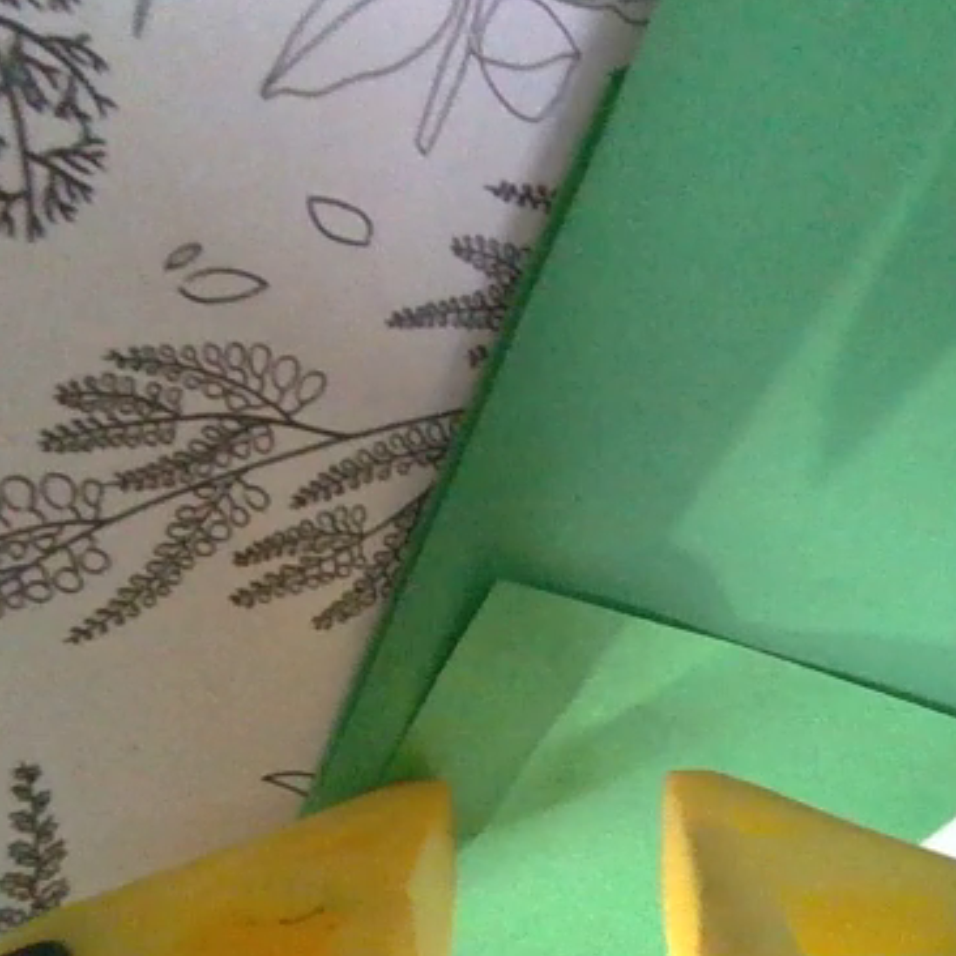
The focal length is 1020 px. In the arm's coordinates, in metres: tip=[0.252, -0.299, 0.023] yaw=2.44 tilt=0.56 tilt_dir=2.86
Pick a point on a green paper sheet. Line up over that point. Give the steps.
Green paper sheet: pixel (562, 711)
Spot straight below the gripper: (534, 801)
Offset right in the image: about 0.003 m
Offset up in the image: about 0.009 m
Image right, in the arm's axes = (cos(yaw), sin(yaw)) = (cos(2.44), sin(2.44)) = (-0.764, 0.645)
Image up, in the arm's axes = (-sin(yaw), cos(yaw)) = (-0.645, -0.764)
Move = offset right * image right + offset up * image up = 0.003 * (-0.764, 0.645) + 0.009 * (-0.645, -0.764) = (-0.008, -0.005) m
Goal = tip + move = (0.252, -0.299) + (-0.008, -0.005) = (0.244, -0.304) m
Distance to move = sqrt((-0.008)^2 + (-0.005)^2) = 0.009 m
Lined up to begin with (within 0.02 m)? 0.009 < 0.02, so yes
